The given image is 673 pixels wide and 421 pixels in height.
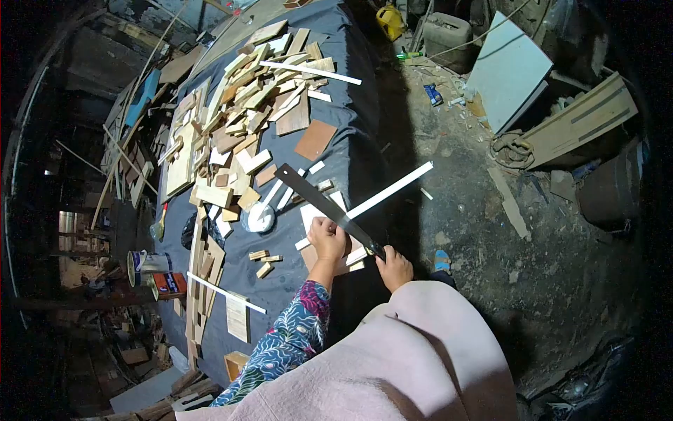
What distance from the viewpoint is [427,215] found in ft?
3.689

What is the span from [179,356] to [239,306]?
2.339 m

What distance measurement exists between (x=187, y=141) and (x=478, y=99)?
164.3 cm

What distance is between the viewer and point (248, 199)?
62.4 centimetres

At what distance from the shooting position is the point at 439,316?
0.359 metres

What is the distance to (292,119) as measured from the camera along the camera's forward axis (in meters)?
0.600

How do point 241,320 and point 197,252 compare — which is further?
point 197,252

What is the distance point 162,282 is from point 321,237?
2.450 ft

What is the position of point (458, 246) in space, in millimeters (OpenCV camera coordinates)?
(721, 190, 1029)

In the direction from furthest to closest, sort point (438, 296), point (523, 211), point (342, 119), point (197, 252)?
point (523, 211) > point (197, 252) > point (342, 119) > point (438, 296)

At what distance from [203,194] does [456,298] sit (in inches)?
33.14

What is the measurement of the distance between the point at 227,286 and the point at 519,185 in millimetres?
1548

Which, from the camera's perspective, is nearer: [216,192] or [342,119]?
[342,119]

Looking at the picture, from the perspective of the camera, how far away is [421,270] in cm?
108.3

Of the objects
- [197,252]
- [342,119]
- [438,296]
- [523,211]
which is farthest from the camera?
[523,211]

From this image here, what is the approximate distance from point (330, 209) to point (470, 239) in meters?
0.974

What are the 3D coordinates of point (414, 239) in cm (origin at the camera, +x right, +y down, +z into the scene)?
(47.9, 15.1, 113.4)

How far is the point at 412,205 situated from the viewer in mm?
1136

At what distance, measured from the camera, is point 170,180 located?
2.860 ft

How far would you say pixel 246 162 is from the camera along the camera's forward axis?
0.652 m

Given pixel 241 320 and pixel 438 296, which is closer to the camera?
pixel 438 296

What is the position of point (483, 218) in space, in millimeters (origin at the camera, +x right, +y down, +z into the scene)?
(868, 32, 982)

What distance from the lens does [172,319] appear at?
89.5cm
